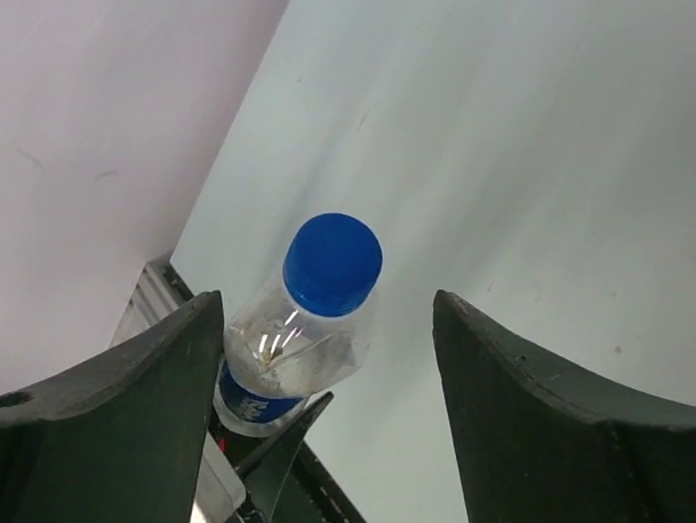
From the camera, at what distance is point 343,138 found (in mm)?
586

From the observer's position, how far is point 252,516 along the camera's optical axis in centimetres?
25.0

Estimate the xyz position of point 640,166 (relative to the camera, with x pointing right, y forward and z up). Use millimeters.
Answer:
(208, 372, 68)

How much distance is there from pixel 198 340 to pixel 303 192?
506mm

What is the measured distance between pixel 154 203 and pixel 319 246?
27.78 inches

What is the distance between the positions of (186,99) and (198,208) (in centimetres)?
16.1

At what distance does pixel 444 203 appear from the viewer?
18.82 inches

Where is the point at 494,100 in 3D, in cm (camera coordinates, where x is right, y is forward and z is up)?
(13.0, 46.3, 14.3)

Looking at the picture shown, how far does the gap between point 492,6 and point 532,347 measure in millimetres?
468

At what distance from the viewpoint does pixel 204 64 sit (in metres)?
0.741

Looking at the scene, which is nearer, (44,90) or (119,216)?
(44,90)

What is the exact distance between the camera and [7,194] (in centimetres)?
66.5

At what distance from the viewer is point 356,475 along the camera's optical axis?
0.489 m

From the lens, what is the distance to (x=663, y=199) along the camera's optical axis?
359mm

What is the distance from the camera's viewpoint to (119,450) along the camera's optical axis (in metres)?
0.076

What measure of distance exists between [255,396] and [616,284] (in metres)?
0.264

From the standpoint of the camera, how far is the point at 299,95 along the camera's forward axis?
655mm

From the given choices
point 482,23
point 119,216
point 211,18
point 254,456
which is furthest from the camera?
point 119,216

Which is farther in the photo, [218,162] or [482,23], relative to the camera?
[218,162]

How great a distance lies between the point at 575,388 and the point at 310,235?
0.099 m

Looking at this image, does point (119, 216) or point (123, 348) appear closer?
point (123, 348)

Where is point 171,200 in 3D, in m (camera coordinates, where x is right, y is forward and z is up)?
(-0.280, 0.814, 0.096)

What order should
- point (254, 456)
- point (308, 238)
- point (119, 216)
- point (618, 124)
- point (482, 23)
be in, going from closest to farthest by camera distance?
point (308, 238) → point (254, 456) → point (618, 124) → point (482, 23) → point (119, 216)
